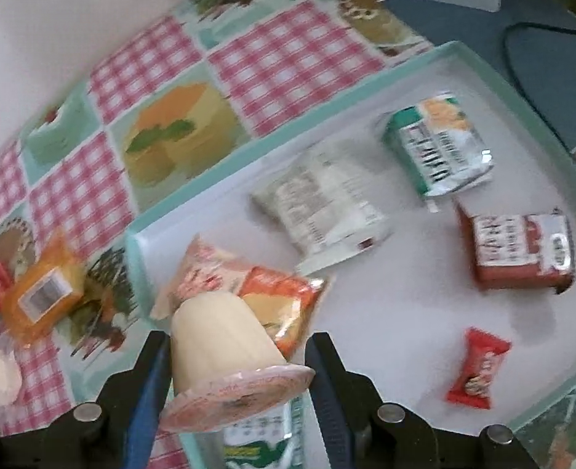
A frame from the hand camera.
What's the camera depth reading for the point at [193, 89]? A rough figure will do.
33 cm.

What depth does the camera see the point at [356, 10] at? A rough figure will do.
32 cm.

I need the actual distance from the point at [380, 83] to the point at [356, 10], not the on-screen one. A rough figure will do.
12 cm.

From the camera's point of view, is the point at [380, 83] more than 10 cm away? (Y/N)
Y.

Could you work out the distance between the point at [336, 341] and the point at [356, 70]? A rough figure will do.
21 cm.

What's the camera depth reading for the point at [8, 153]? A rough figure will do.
38 cm.

